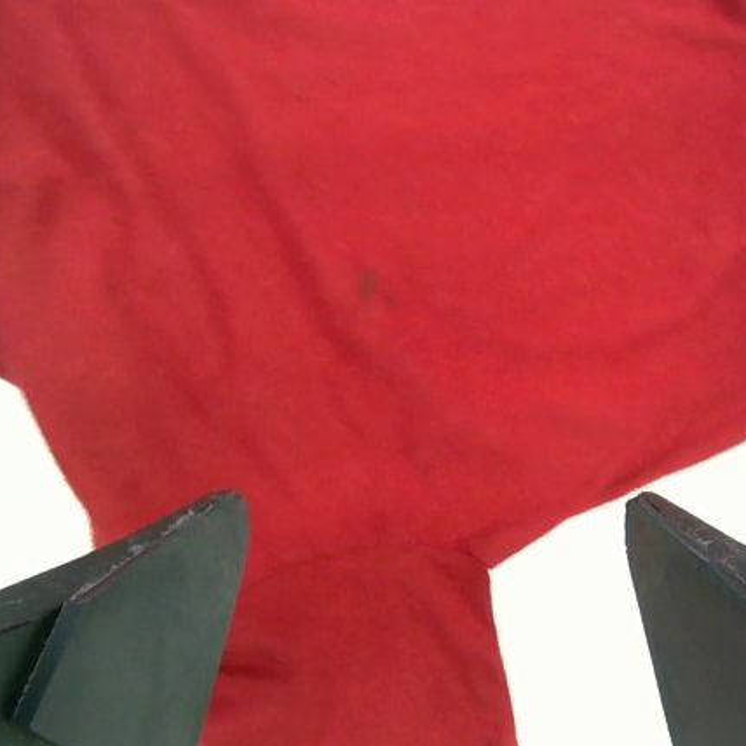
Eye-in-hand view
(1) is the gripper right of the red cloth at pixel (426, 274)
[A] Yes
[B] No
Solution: [A] Yes
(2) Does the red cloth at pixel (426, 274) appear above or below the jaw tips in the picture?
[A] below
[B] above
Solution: [B] above
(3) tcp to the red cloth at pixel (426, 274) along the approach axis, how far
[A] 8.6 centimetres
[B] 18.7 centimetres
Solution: [B] 18.7 centimetres
